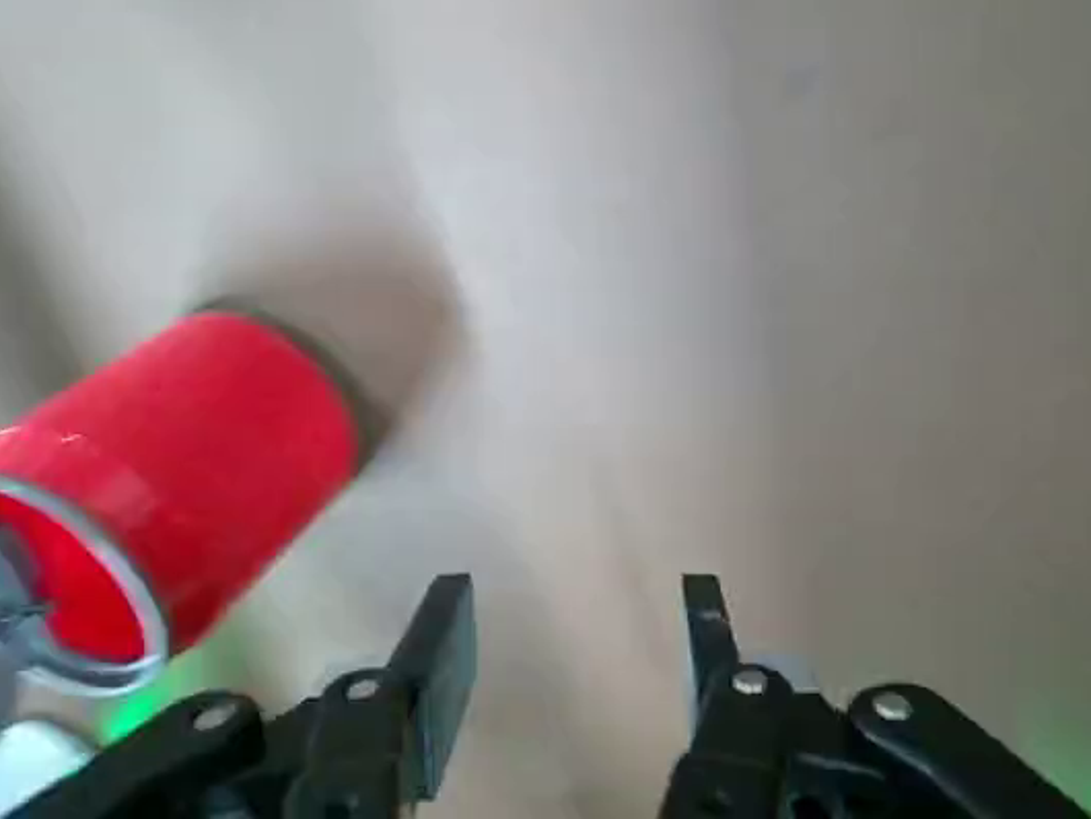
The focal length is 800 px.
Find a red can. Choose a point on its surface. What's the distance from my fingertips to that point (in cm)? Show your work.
Where the fingertips would meet: at (580, 607), depth ~ 15.6 cm
Red can: at (153, 488), depth ~ 45.3 cm
Forward = object depth - fingertip depth = 45.3 - 15.6 = 29.7 cm
Right of the fingertips ~ -26.1 cm
Down from the fingertips ~ 3.7 cm
Distance = sqrt(forward**2 + right**2 + down**2) = sqrt(29.7**2 + (-26.1)**2 + 3.7**2) = 39.7 cm
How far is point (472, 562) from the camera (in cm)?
65.7
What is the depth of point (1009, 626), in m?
0.55
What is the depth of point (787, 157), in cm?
44.5
